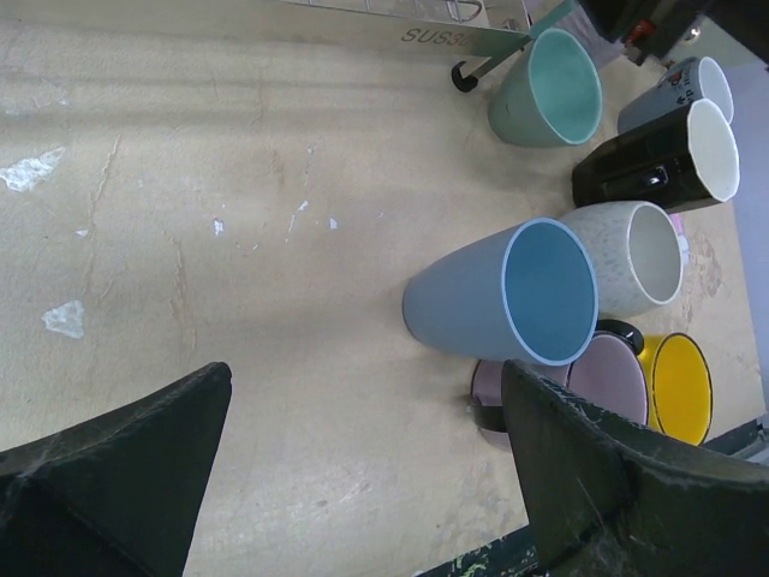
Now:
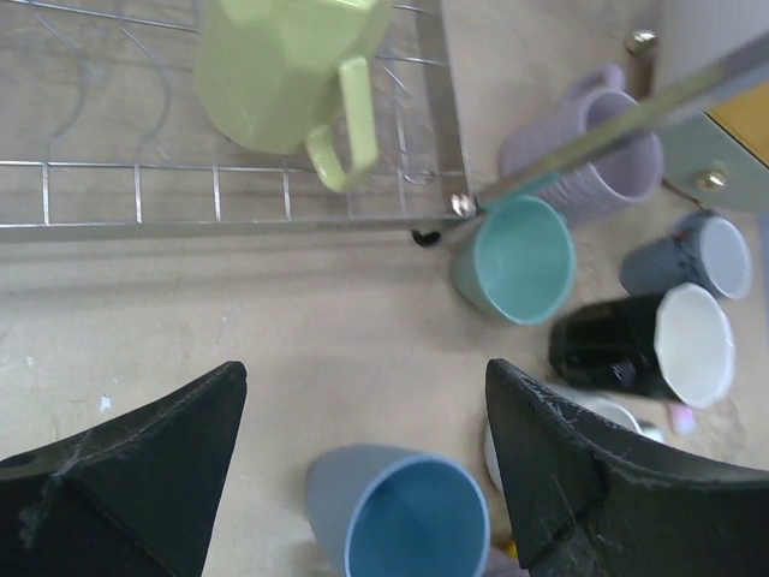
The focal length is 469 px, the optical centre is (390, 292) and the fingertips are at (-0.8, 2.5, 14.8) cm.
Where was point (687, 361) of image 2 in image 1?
[713, 162]
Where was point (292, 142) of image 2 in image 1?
out of view
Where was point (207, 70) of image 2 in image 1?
out of view
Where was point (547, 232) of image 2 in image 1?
[579, 66]
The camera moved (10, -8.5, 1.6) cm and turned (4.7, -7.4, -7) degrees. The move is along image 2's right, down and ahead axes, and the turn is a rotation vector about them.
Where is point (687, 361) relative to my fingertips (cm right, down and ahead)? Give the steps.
Same point in image 1: (713, 162)
Lens distortion: small
With the camera's turn undone = (713, 162) rotated by (-4.7, 7.4, 7) degrees = (818, 238)
Shift in x = 818 - 687 = 131 px
Pixels from centre = 818 - 390 = 428 px
Depth = (focal length · move right - pixels from centre · move ahead) / shift = (469 · 10 - 428 · 1.6) / 131 = (4690 - 684.8) / 131 = 4005.2 / 131 = 30.6 cm
Right of the camera ≈ 19.7 cm
Down from the camera ≈ 4.5 cm
From the fingertips = (right, down, depth) - fingertips = (19.7, 4.5, 30.6) - (-0.8, 2.5, 14.8) = (20.5, 2.0, 15.8) cm
Between the fingers? no
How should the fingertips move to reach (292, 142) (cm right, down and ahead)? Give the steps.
Same point in image 1: out of view, so can't triangulate
Estimated depth ≈ 25.1 cm
Right of the camera = (x - centre x) · depth / focal length = (292 - 390) · 25.1 / 469 = -5.2 cm
Down from the camera = (y - centre y) · depth / focal length = (142 - 292) · 25.1 / 469 = -8.0 cm
From the fingertips = (right, down, depth) - fingertips = (-5.2, -8.0, 25.1) - (-0.8, 2.5, 14.8) = (-4.4, -10.5, 10.3) cm
Between the fingers? no
